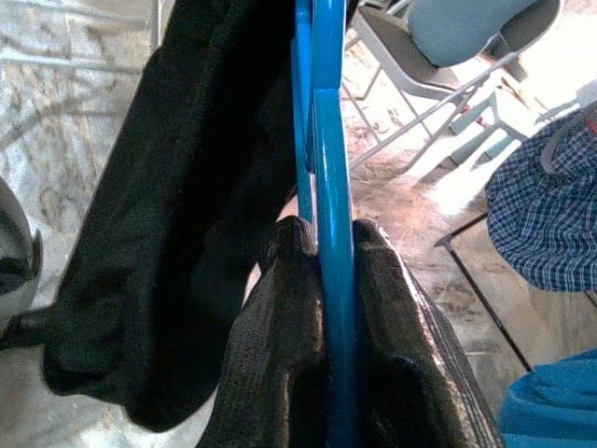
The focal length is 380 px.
> The blue bar at (326, 168) is less than 10 cm from camera, true?
Yes
> delta depth pixel (542, 434) vs pixel (340, 167)? Use a full sentence.
The depth gap between pixel (340, 167) and the farther pixel (542, 434) is 64.5 cm.
> How far apart are pixel (28, 142) and the blue bar at (326, 168) in real space, point to point? Use a full sentence.
The vector from pixel (28, 142) to the blue bar at (326, 168) has a length of 101.6 cm.
> Estimate depth: pixel (343, 211). Use a full sentence.
From the lens, pixel (343, 211) is about 7.3 cm away.
